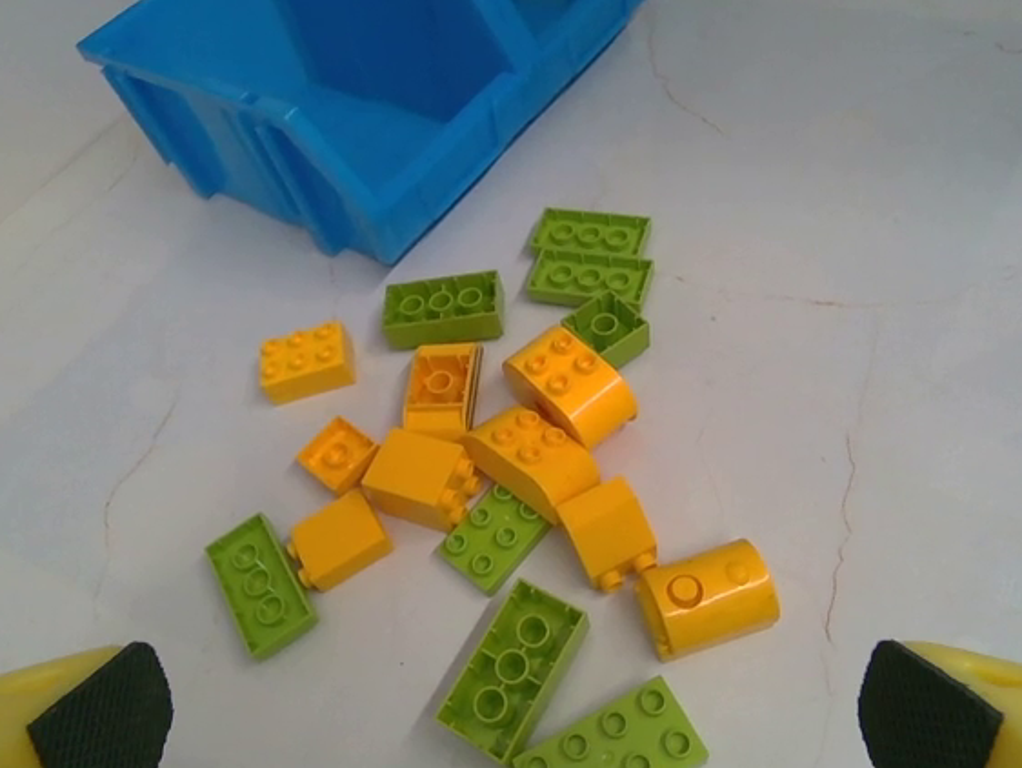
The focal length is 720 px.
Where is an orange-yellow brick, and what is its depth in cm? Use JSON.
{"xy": [557, 377], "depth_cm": 32.0}
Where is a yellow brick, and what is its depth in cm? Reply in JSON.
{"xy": [310, 361], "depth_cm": 38.5}
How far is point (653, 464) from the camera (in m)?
0.332
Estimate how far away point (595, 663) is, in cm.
28.8
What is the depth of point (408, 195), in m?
0.398
